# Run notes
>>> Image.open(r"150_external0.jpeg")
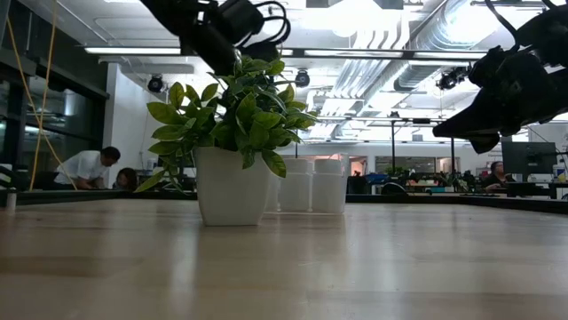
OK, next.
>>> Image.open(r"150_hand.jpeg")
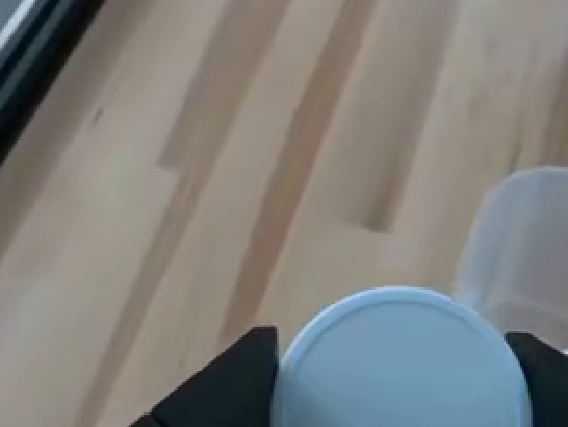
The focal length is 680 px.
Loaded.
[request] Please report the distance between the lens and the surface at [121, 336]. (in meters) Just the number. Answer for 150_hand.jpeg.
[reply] 0.281
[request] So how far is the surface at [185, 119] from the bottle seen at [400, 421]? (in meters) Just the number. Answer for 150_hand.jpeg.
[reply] 0.268
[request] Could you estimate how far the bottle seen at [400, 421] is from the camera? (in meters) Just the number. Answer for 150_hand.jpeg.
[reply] 0.085
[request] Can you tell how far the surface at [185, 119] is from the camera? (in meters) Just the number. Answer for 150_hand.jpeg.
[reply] 0.335
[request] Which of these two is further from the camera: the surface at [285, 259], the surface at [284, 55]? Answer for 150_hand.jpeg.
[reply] surface at [284, 55]
